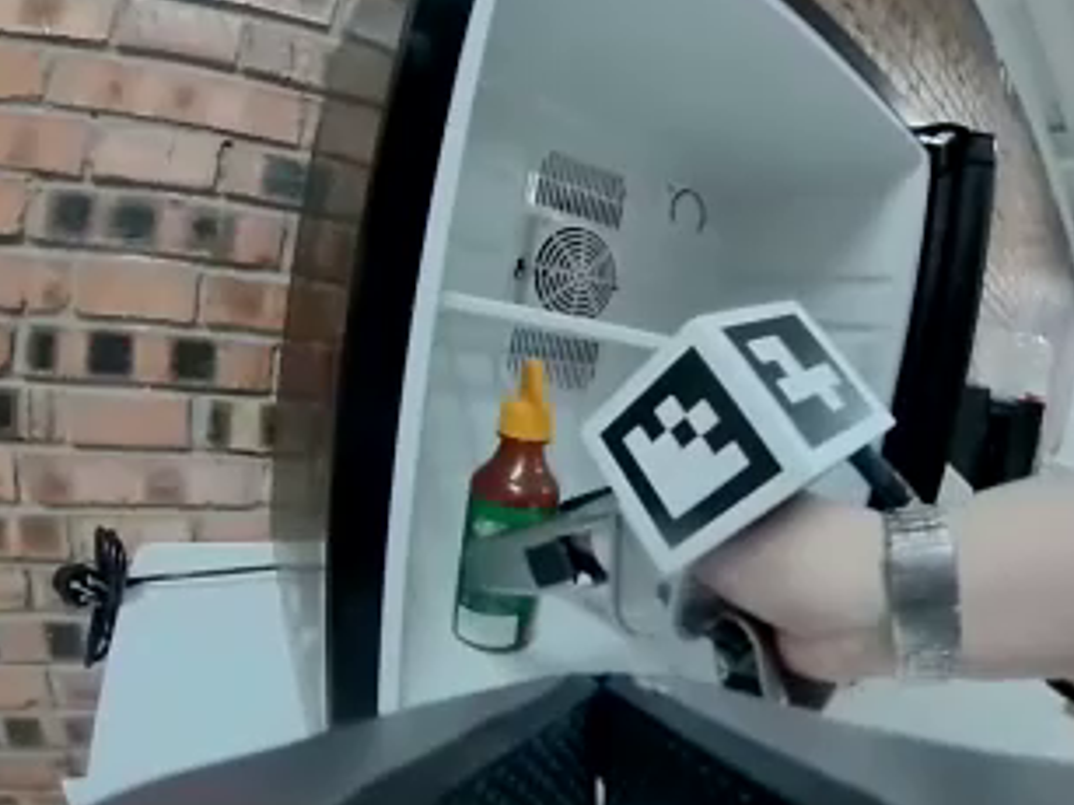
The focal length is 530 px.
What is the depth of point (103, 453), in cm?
39.7
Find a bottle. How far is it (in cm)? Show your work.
Pixel: (512, 488)
Edges: (484, 649), (540, 361)
Size in pixels = sqrt((540 - 484)^2 + (649 - 361)^2) = 293 px
Actual size: about 18.0 cm
Distance = focal length * actual size / size in pixels = 530 * 18.0 / 293 = 32.6 cm
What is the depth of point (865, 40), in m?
0.94
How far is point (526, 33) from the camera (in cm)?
28.8
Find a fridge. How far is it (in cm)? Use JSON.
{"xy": [634, 134], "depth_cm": 42.7}
